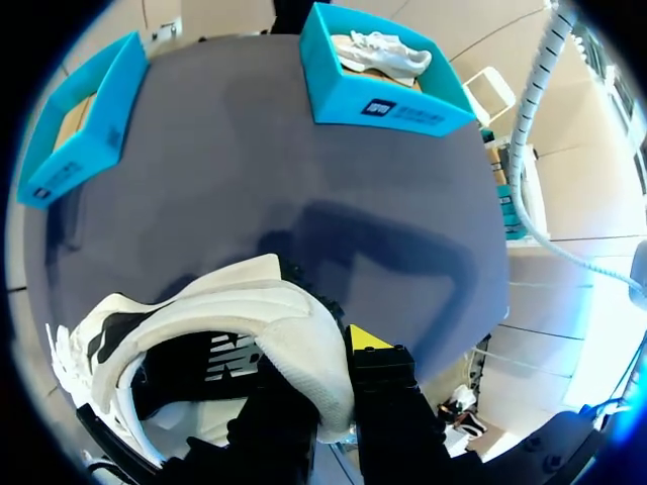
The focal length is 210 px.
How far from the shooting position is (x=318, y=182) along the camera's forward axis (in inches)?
14.24

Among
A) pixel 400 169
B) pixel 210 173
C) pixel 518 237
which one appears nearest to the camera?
pixel 210 173

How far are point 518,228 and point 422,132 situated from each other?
4.340ft

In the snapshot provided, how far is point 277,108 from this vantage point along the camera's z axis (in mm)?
333

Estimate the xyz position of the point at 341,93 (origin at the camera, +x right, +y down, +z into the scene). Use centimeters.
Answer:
(0.6, -24.7, 27.4)

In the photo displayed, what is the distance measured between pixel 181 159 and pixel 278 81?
9.90 inches

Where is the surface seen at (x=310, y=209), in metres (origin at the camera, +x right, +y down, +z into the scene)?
(-0.045, -0.066, 0.356)

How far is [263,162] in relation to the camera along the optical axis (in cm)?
32.6

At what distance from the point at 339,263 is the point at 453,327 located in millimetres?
382

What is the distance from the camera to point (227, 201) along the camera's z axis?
30.5 centimetres

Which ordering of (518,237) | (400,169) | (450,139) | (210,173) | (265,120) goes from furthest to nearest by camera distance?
(518,237) → (450,139) → (400,169) → (265,120) → (210,173)

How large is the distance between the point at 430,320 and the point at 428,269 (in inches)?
4.96

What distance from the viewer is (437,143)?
0.484 metres

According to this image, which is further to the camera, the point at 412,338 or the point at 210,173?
the point at 412,338

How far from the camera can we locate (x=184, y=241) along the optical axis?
27.7cm

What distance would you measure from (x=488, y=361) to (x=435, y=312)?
2141mm

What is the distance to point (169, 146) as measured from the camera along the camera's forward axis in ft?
0.848

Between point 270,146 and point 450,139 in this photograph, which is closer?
point 270,146

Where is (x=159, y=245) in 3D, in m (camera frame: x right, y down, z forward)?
(-0.292, -0.006, 0.258)

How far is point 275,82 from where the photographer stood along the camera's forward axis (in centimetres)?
32.9

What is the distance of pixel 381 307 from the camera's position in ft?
1.318

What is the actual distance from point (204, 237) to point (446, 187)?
0.548m

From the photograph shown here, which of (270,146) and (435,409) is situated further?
(435,409)
